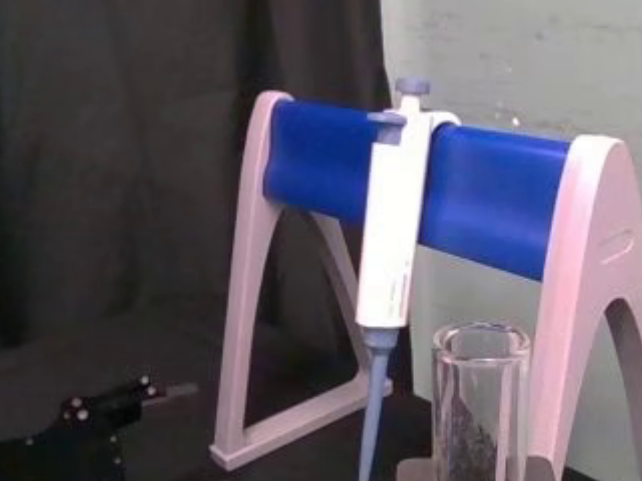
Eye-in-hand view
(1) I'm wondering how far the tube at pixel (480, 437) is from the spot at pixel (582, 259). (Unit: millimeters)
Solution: Looks like 231 mm.
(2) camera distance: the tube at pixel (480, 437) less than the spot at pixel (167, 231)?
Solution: Yes.
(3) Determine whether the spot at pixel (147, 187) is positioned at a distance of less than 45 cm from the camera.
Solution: No.
